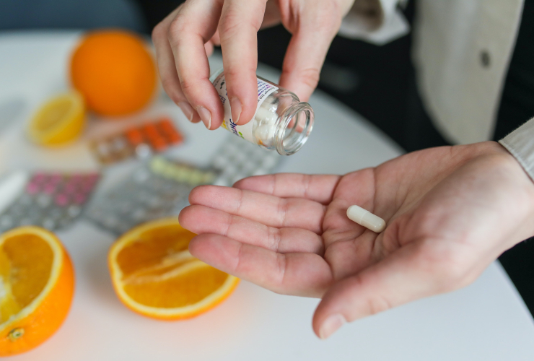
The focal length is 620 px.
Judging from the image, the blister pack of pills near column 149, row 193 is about 9.5 centimetres long.
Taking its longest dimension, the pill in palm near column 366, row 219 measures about 2.2 centimetres.
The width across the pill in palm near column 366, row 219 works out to 0.8 centimetres.
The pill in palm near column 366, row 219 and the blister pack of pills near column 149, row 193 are 17.9 centimetres apart.
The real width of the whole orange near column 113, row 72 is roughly 7.3 centimetres.
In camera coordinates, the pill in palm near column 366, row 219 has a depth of 33.5 centimetres.
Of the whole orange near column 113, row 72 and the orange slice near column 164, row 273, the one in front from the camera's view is the orange slice.
